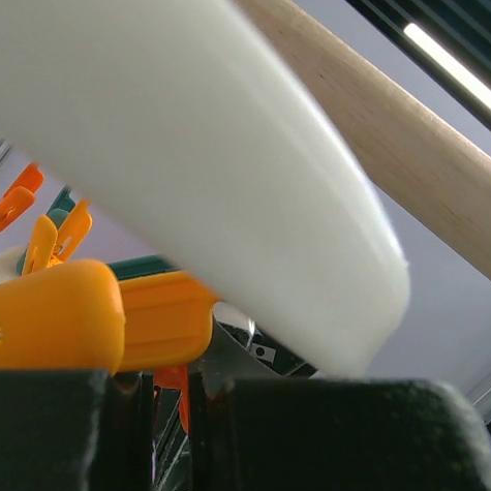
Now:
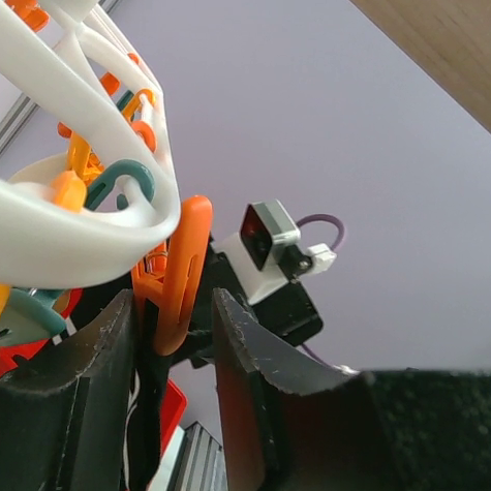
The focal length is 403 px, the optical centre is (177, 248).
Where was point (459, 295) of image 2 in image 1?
[416, 320]
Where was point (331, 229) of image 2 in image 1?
hidden
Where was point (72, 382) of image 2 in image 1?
on the gripper
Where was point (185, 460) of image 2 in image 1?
out of view
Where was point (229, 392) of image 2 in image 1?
on the gripper
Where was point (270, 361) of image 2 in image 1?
on the gripper
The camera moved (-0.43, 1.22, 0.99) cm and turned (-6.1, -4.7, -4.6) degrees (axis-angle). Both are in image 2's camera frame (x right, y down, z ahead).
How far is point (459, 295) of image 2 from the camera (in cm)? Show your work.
Same point in image 1: (416, 320)
Lens distortion: small
Without the rotation = (416, 320) rotated by (6.1, 4.7, 4.6) degrees = (453, 300)
Parallax in x = 453 - 459 = -6 px, too small to triangulate
Depth: about 70.7 cm
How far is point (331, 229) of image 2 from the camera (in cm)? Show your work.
Same point in image 1: hidden, so can't triangulate
Depth: about 73.1 cm
